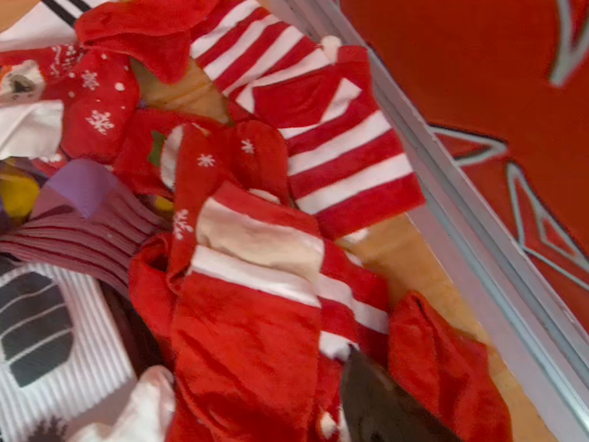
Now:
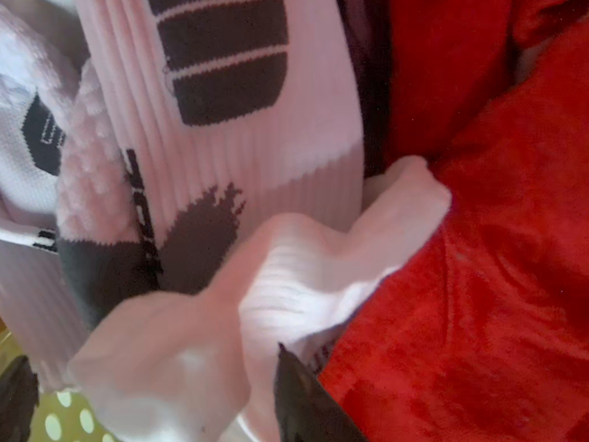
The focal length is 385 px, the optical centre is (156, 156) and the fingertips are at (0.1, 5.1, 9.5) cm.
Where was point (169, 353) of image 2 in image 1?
out of view
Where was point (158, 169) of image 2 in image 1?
[8, 419]
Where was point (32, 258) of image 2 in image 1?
out of view
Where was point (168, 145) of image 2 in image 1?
[12, 402]
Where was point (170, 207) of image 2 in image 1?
[18, 441]
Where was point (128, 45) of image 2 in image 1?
out of view
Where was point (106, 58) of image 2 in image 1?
out of view
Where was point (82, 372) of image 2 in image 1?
out of view
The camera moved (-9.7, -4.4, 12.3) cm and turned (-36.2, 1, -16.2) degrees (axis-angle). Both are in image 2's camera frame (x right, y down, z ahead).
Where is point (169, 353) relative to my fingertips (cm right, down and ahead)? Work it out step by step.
Same point in image 1: out of view, so can't triangulate
Estimated depth ≈ 9.2 cm
Right of the camera ≈ 0.3 cm
Down from the camera ≈ 4.4 cm
From the fingertips = (right, down, depth) - fingertips = (0.3, 4.4, 9.2) - (0.1, 5.1, 9.5) = (0.2, -0.7, -0.3) cm
Is that point where the fingertips would close? yes
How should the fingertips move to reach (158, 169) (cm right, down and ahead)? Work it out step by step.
Same point in image 1: (8, 419)
Lens distortion: small
Corrected for the turn = (8, 419) rotated by (36.2, -1, 16.2) degrees = (-3, 104)
Shift in x = -3 - 158 = -161 px
Pixels from centre = -3 - 156 = -159 px
Depth = (focal length × move right - pixels from centre × move ahead) / shift = (385 × (-9.7) - (-159) × 12.3) / (-161) = (-3734.5 - (-1955.7)) / (-161) = -1778.8 / (-161) = 11.0 cm
Right of the camera = (x - centre x) × depth / focal length = (158 - 156) × 11.0 / 385 = 0.1 cm
Down from the camera = (y - centre y) × depth / focal length = (169 - 156) × 11.0 / 385 = 0.4 cm
From the fingertips = (right, down, depth) - fingertips = (0.1, 0.4, 11.0) - (0.1, 5.1, 9.5) = (0.0, -4.7, 1.5) cm
Is that point where the fingertips would close? no
